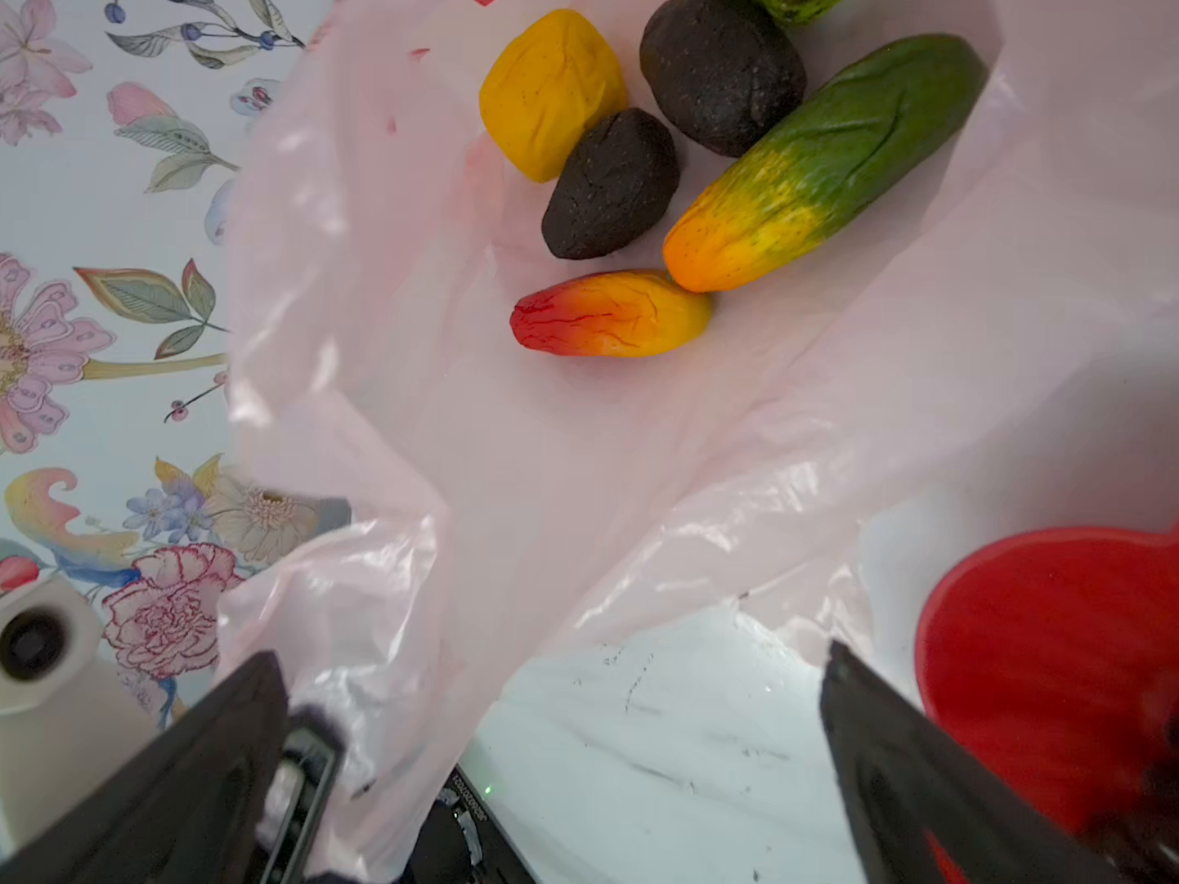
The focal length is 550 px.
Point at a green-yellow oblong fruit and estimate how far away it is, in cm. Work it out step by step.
Pixel: (898, 101)
Opposite edges: (785, 118), (861, 210)
Span in pixels = sqrt((861 - 785)^2 + (210 - 118)^2) = 119 px
True span ≈ 4.4 cm
Distance = focal length * true span / span in pixels = 550 * 4.4 / 119 = 20.3 cm
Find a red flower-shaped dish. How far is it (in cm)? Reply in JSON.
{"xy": [1083, 633], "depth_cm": 17.6}
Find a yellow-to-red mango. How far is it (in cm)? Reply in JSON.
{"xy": [620, 312], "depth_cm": 27.1}
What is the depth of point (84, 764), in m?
0.18
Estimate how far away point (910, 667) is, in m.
0.23
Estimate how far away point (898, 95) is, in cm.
18.9
